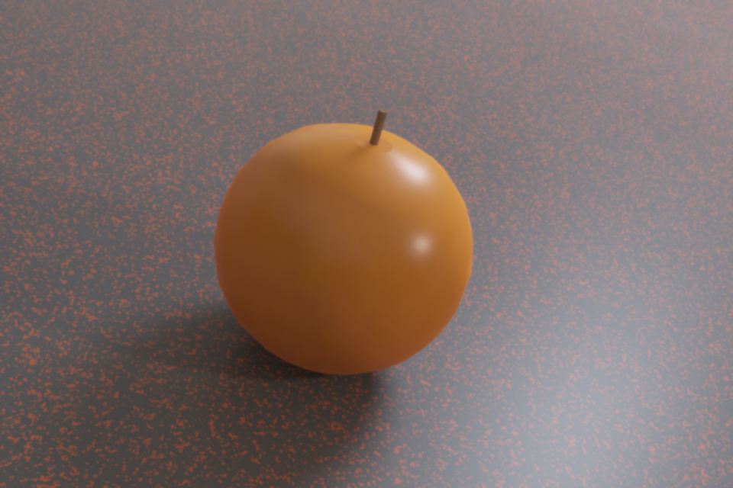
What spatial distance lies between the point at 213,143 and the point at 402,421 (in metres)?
0.165

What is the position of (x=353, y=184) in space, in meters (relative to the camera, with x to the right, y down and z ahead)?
(-0.003, -0.016, 0.277)

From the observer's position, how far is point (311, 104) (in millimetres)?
477

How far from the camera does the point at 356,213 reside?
27.3 cm

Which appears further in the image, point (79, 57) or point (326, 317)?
point (79, 57)

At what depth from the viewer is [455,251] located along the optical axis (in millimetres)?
288

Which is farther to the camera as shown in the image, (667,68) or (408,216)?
(667,68)

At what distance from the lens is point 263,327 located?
287mm

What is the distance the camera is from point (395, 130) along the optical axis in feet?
1.567

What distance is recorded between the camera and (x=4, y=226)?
33.5 cm

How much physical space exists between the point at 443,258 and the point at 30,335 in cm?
11.6

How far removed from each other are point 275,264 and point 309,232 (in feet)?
0.042

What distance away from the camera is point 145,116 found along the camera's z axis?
0.426 meters

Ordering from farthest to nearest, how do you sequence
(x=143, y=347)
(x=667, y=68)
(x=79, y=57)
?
(x=667, y=68) → (x=79, y=57) → (x=143, y=347)

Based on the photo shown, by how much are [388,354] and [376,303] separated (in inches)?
0.81

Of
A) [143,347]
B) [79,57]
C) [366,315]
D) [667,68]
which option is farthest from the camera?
[667,68]

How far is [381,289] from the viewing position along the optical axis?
0.274 meters

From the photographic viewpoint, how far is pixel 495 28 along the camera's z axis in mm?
647

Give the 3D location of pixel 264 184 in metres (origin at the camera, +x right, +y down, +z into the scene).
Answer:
(-0.027, -0.016, 0.282)

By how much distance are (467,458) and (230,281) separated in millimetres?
82

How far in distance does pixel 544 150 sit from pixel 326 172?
0.243m

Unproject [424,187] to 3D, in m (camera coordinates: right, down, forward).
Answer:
(0.016, -0.015, 0.285)
